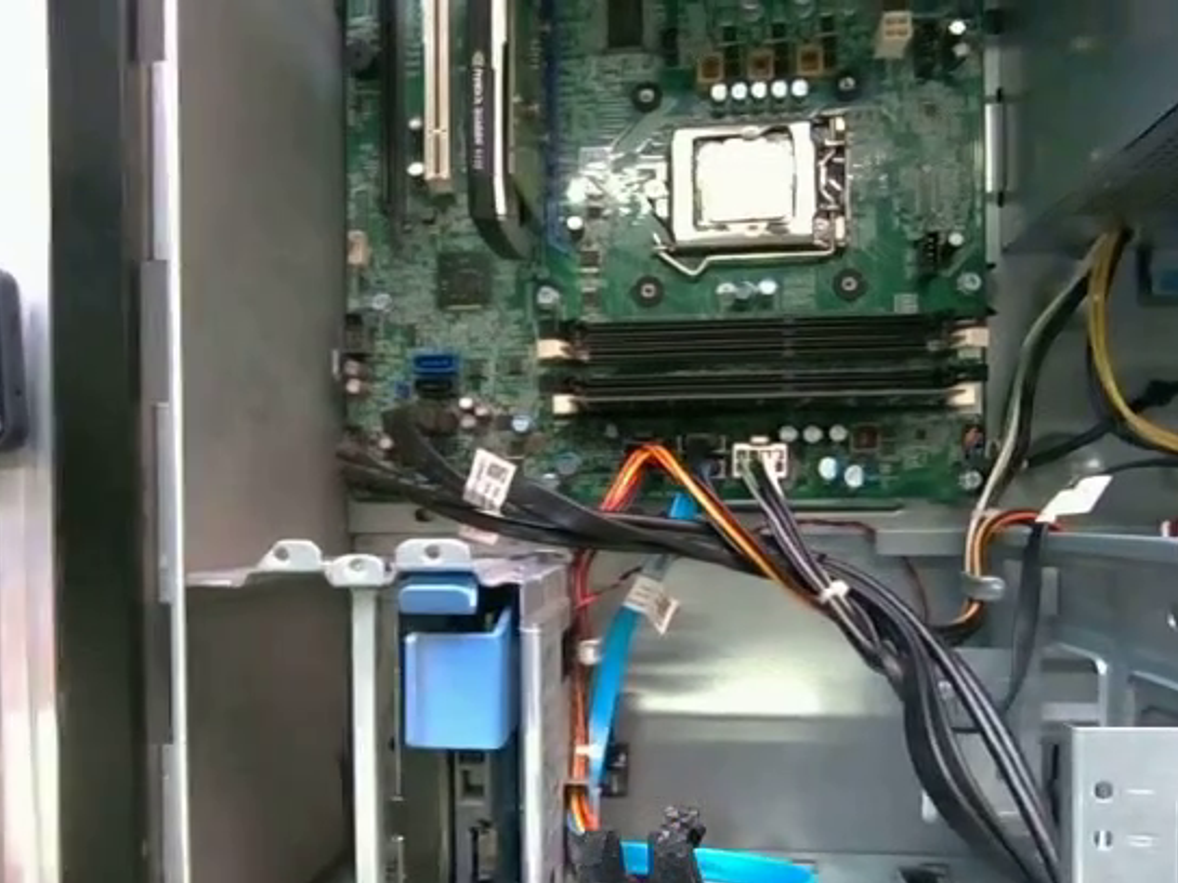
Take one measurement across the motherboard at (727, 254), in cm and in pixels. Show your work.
Actual span ≈ 24.2 cm
Opposite edges: (349, 254), (984, 254)
Span in the image = 984 - 349 = 635 px
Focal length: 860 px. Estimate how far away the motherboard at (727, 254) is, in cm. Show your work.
Depth = focal length · actual span / span in the image = 860 · 24.2 / 635 = 32.8 cm
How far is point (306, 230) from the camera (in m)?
0.31
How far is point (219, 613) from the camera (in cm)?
25.3
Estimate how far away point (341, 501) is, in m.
0.34
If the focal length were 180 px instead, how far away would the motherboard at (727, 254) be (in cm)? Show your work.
Depth = focal length · actual span / span in the image = 180 · 24.2 / 635 = 6.9 cm
